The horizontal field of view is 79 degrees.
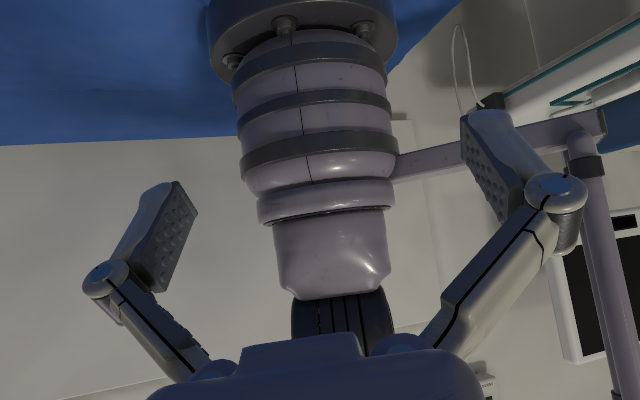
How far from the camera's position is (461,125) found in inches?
4.54

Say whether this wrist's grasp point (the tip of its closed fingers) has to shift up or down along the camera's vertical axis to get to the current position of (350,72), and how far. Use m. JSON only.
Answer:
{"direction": "up", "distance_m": 0.104}

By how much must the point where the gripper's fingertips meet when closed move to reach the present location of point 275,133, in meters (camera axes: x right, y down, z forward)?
(-0.039, -0.048, 0.216)

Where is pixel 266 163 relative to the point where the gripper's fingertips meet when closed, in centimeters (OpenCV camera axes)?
(-4.7, -2.1, 21.6)

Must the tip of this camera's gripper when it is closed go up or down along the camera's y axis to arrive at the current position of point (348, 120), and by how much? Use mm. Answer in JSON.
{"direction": "up", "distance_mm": 59}

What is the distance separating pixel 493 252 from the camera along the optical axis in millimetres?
76

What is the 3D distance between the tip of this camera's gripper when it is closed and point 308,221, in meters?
0.22

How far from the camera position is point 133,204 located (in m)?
0.83

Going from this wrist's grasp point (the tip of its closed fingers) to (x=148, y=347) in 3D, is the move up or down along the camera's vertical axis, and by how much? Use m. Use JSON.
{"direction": "down", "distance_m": 0.043}

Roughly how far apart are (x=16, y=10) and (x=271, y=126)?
260mm

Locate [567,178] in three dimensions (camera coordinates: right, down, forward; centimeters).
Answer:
(5.4, -0.5, 8.5)

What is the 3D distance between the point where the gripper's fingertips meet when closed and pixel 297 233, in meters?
0.23

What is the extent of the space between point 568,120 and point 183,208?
0.32m

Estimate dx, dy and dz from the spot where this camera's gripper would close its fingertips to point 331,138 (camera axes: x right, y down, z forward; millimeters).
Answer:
(11, -41, 202)

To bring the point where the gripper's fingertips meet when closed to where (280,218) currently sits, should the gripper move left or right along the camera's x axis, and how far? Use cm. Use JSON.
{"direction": "left", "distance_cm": 3.5}

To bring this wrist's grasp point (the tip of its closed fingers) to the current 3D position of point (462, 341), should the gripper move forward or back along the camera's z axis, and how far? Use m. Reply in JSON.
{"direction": "back", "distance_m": 0.060}

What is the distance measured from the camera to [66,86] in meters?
0.50

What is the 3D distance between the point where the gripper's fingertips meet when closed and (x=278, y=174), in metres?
0.22

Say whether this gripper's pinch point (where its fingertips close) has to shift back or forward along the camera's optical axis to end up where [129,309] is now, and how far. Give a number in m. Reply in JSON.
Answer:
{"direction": "back", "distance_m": 0.039}

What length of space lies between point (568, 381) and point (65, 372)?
1275 millimetres
